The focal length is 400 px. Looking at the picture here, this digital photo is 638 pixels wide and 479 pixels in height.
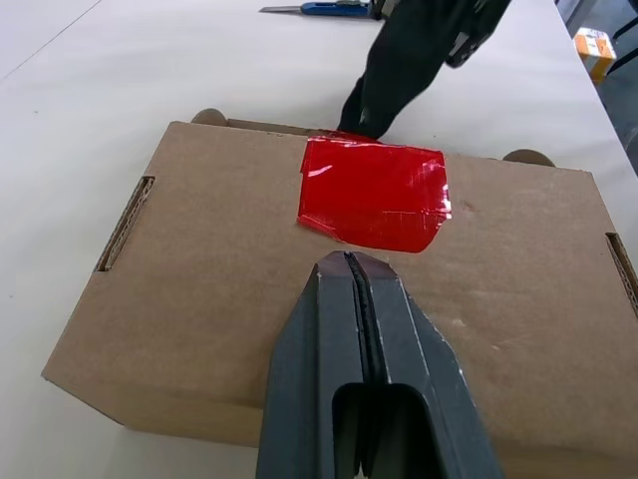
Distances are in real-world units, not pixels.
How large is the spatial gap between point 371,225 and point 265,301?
39 millimetres

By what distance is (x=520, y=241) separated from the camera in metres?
0.116

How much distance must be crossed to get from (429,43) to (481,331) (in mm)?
145

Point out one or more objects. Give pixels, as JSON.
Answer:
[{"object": "blue cutter", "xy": [335, 9]}]

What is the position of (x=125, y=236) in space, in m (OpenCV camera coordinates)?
(-0.054, -0.001, 0.110)

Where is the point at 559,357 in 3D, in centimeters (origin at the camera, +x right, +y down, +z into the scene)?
(5.8, 2.8, 9.4)

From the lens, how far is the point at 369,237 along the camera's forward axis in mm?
114

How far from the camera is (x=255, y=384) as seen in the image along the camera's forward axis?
8.5 cm

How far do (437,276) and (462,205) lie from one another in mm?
29

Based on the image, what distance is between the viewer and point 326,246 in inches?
4.38

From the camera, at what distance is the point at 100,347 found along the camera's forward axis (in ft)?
0.294

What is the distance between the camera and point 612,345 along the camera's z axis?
0.096 meters

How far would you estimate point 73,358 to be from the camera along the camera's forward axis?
0.088m

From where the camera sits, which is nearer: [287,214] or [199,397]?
[199,397]

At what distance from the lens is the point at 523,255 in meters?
0.113

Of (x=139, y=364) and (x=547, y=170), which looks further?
(x=547, y=170)
